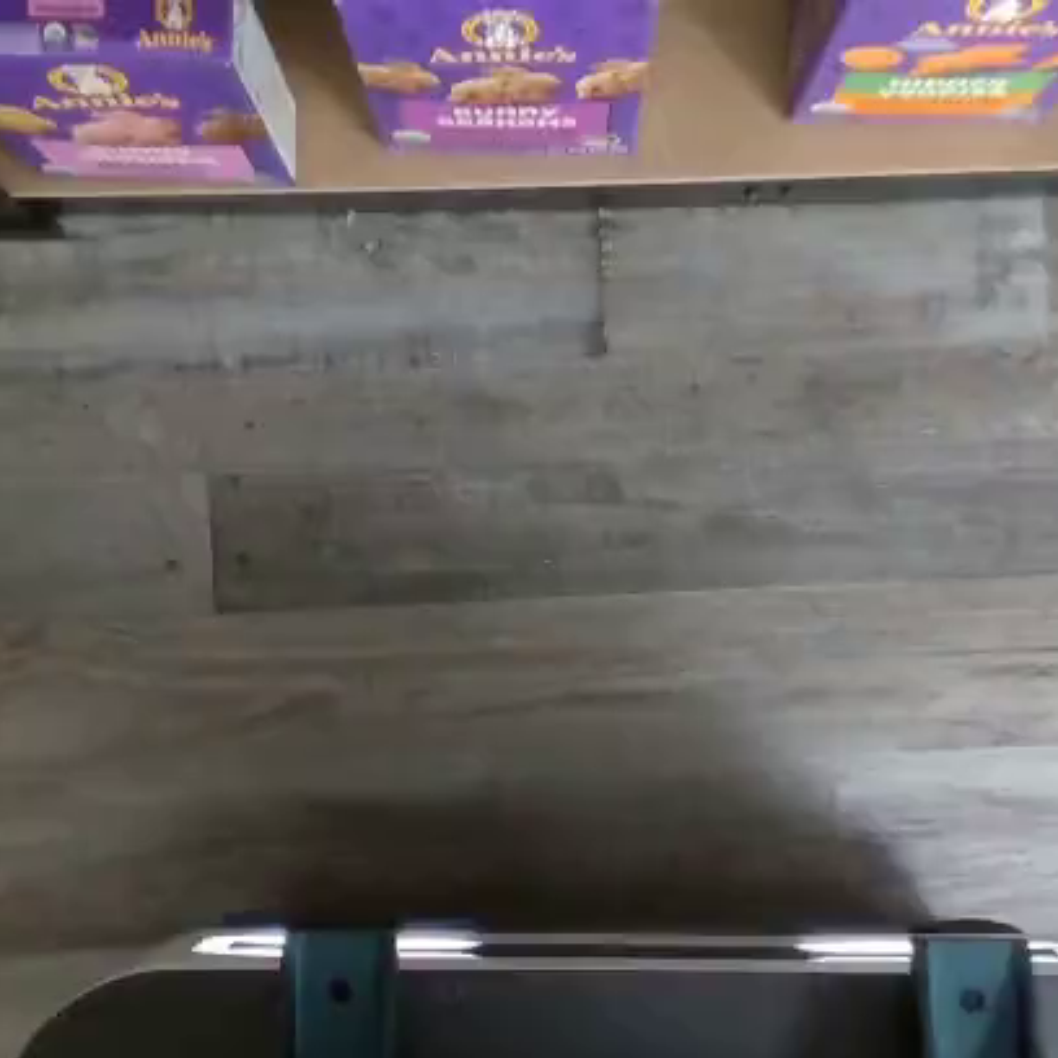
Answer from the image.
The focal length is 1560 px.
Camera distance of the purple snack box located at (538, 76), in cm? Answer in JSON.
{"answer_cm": 74.8}
